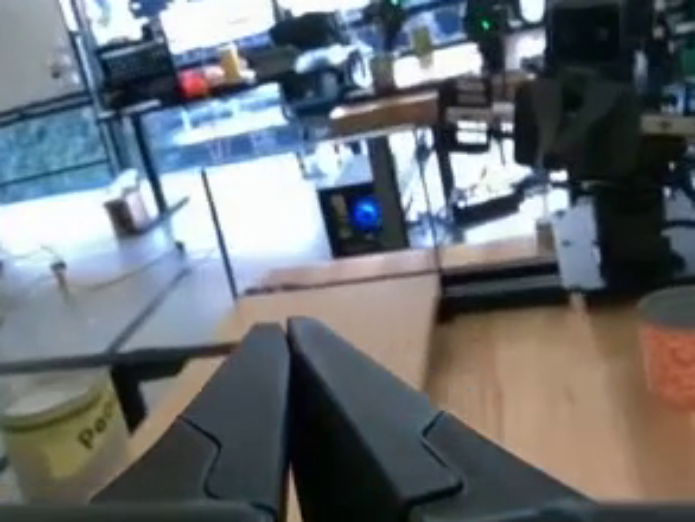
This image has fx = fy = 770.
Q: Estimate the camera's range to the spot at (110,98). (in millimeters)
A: 4137 millimeters.
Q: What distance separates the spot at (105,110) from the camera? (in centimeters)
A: Somewhere near 415.0 centimeters.
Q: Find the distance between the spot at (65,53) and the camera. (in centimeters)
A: About 424.6 centimeters from the camera.
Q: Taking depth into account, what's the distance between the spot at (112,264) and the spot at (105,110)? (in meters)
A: I get 0.894 meters.
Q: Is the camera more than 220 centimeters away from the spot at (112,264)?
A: yes
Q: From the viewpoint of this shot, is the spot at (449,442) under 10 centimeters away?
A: yes
